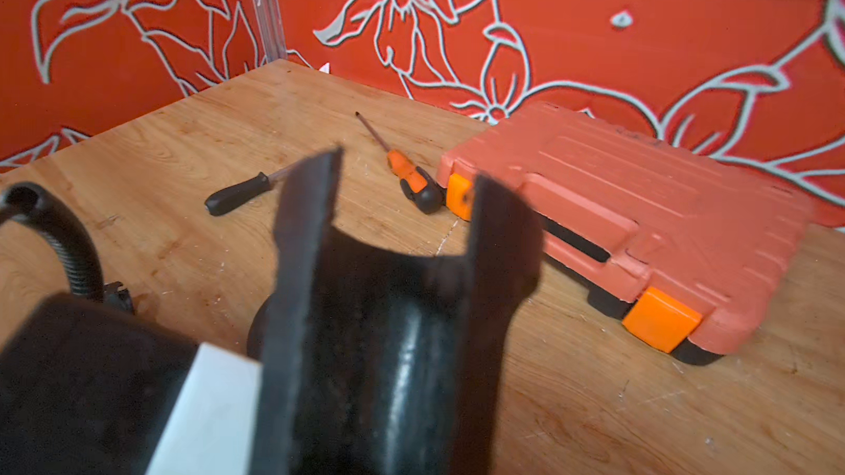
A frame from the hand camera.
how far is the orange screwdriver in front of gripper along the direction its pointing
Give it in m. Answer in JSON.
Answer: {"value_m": 0.302}
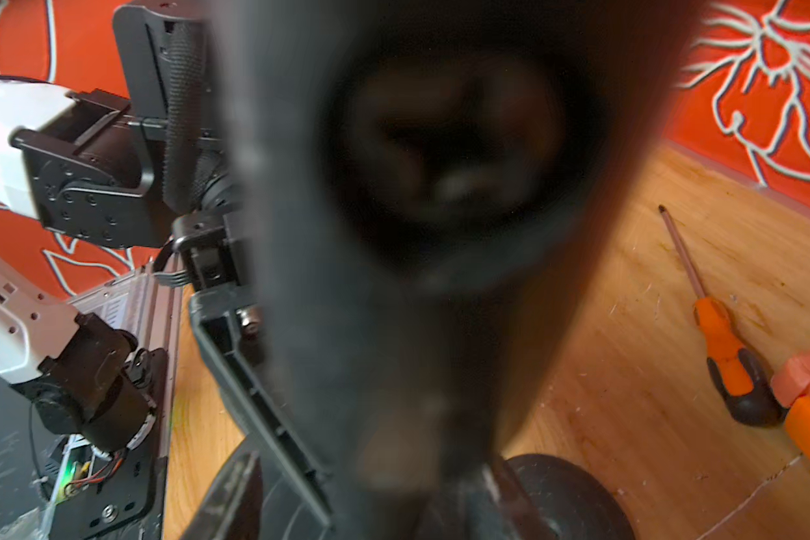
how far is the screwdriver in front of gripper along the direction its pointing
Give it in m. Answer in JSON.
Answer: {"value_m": 0.199}
